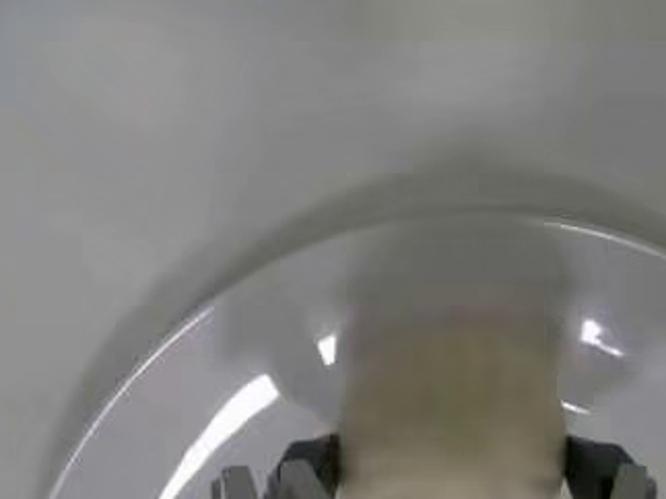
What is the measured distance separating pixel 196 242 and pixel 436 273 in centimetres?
9.1

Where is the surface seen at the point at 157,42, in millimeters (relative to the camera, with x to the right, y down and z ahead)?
(-64, -77, 268)

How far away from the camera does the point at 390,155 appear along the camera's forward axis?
0.255m

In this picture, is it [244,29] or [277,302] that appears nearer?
[277,302]

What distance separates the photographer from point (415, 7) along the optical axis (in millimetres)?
260

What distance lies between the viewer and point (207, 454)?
9.32 inches

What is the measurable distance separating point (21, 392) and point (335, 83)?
0.163 m

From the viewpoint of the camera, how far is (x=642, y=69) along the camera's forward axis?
0.249 m

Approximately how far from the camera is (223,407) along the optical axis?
23.5 cm

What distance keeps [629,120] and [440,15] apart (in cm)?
8.2

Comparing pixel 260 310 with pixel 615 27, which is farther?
pixel 615 27

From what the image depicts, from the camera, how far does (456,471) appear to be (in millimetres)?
233

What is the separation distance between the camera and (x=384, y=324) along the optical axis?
234 millimetres

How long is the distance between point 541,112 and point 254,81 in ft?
0.356

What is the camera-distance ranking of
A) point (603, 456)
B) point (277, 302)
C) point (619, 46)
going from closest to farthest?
point (603, 456) < point (277, 302) < point (619, 46)

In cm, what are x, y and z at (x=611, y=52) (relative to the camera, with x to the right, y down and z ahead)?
(10.6, -7.5, 25.1)

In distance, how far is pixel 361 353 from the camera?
0.771ft

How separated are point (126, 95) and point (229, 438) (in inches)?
5.22

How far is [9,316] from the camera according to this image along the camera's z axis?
0.264 m

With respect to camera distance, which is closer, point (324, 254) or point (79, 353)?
point (324, 254)

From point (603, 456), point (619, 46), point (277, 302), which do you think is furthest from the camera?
point (619, 46)

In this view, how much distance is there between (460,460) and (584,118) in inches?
5.33

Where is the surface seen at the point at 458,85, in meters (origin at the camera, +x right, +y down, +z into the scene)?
(0.048, -0.062, 0.255)
